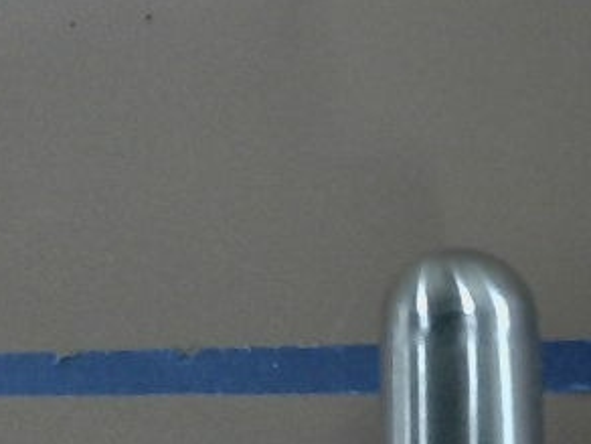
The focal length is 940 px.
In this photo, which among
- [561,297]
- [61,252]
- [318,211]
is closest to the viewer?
[561,297]

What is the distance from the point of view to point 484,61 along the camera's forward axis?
0.19 metres

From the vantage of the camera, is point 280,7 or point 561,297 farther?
point 280,7

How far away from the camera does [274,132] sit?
20.8 centimetres

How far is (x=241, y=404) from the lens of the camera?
20.8 cm

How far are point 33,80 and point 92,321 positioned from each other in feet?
0.20

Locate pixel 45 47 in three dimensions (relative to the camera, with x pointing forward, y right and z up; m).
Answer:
(0.235, -0.061, 0.043)

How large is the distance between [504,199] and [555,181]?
0.01 m

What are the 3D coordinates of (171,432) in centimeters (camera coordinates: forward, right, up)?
(21.5, -2.7, -4.5)

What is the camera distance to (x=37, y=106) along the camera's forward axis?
0.23m

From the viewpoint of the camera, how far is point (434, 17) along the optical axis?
19.5cm

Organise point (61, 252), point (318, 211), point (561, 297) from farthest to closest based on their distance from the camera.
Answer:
point (61, 252), point (318, 211), point (561, 297)

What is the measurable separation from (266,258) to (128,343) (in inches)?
1.51

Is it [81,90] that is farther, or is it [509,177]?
[81,90]

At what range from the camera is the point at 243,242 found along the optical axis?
210mm

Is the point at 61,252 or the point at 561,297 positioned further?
the point at 61,252

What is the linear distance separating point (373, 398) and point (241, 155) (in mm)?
60

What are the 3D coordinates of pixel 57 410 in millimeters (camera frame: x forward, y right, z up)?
(227, -54, -42)

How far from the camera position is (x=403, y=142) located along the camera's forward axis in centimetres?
19.6

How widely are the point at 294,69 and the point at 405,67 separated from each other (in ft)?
0.09

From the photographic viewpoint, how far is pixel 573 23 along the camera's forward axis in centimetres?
18.2

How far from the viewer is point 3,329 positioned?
0.23 meters

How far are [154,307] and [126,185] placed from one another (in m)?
0.03
